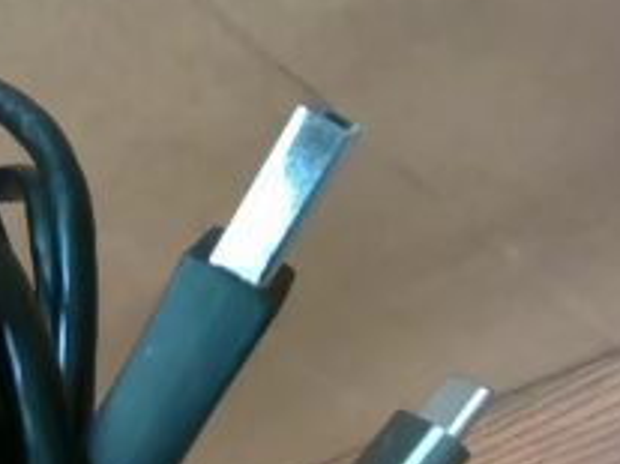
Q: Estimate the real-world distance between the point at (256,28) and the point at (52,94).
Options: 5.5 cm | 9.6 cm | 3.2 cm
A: 9.6 cm
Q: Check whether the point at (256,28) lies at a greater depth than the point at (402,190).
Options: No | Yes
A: No
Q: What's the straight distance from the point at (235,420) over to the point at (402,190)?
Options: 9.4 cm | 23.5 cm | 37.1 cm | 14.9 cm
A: 23.5 cm
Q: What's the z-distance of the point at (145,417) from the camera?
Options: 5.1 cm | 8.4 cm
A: 8.4 cm
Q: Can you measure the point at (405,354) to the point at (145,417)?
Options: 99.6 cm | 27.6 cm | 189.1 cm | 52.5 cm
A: 52.5 cm
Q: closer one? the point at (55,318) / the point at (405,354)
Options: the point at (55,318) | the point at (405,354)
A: the point at (55,318)
